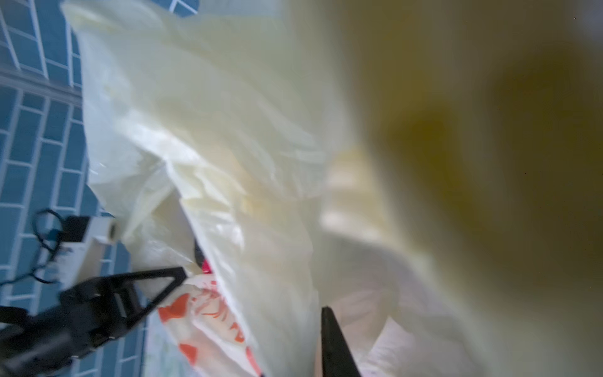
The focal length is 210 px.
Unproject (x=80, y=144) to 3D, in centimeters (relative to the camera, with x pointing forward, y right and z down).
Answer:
(55.2, -58.3, -12.1)

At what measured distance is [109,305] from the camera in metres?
0.229

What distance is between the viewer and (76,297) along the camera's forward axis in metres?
0.215

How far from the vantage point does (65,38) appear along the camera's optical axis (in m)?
0.417

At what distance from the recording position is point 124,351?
1.899 ft

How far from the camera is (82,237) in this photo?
24.4 centimetres

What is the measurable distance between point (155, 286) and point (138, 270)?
1.07 inches

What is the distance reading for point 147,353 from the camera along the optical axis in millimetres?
551

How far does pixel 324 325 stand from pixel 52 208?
0.748 meters

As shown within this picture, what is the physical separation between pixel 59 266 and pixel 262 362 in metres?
0.297

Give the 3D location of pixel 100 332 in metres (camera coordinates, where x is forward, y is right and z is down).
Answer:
(0.218, -0.211, 0.133)

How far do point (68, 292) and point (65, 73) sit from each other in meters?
0.541

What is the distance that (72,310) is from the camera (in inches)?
8.32

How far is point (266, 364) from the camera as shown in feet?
0.223

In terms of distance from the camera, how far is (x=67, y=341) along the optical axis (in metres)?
0.204

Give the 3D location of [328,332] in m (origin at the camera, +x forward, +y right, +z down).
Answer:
(0.077, 0.009, 0.047)
